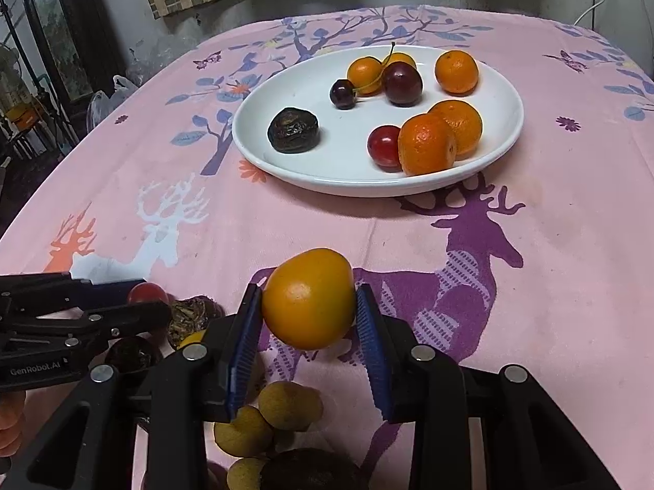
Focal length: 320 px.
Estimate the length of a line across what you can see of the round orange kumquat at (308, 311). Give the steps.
Actual size ≈ 4.0 cm
Edge pixels: (308, 250), (308, 350)
Size in pixels = 350 − 250 = 100 px
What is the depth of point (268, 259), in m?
0.20
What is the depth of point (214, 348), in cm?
8.0
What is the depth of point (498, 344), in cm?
12.7
